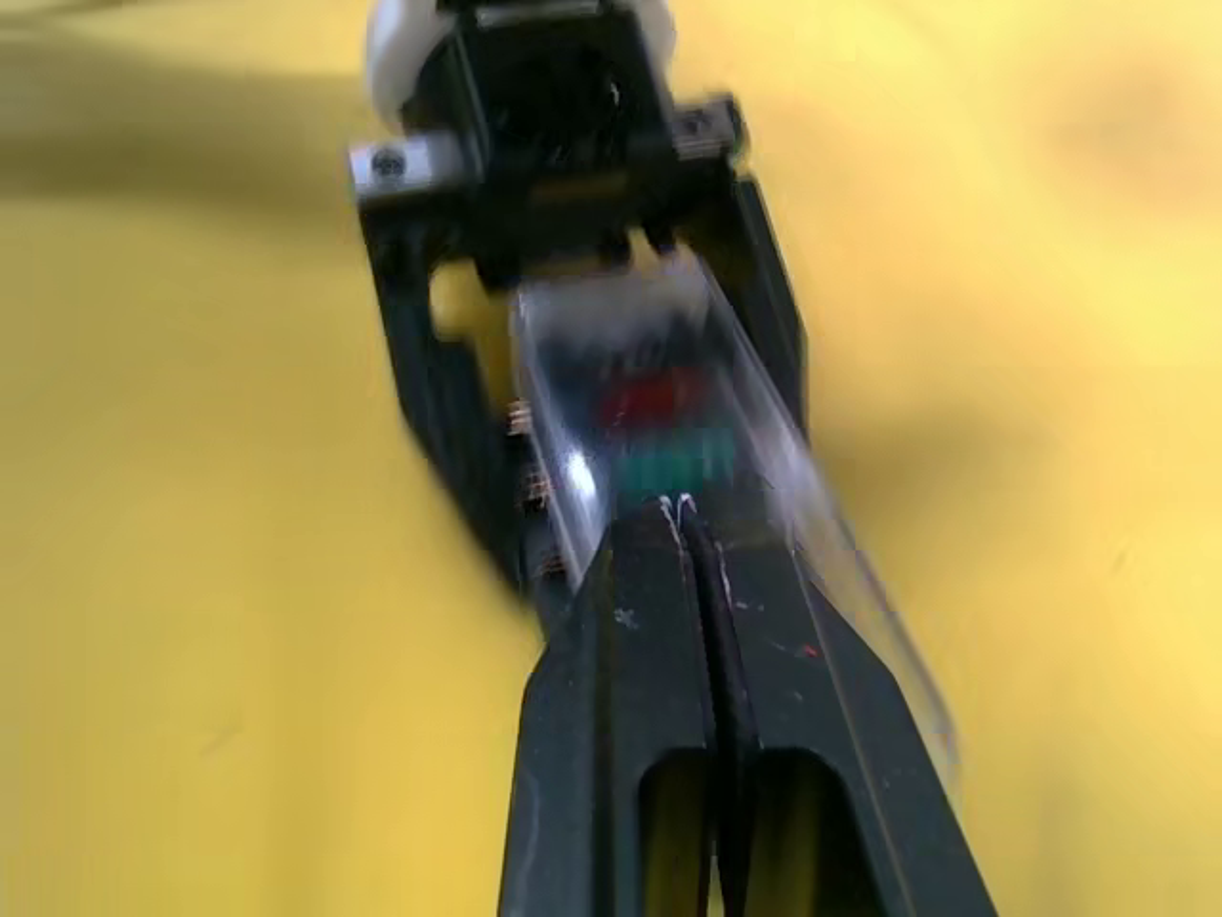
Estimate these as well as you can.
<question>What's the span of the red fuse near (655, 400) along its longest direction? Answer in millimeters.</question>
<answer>19 mm</answer>
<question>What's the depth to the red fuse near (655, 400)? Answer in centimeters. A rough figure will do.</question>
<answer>13 cm</answer>
